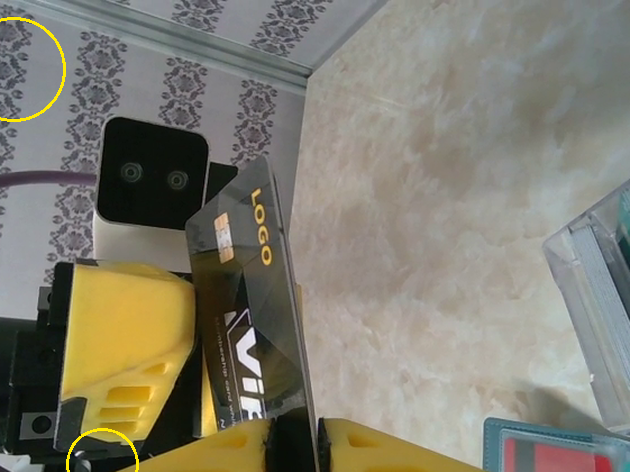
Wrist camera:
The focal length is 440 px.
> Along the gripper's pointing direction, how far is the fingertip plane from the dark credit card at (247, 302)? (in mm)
18 millimetres.
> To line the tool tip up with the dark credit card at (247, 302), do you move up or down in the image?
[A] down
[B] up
B
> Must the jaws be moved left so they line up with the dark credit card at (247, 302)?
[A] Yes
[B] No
A
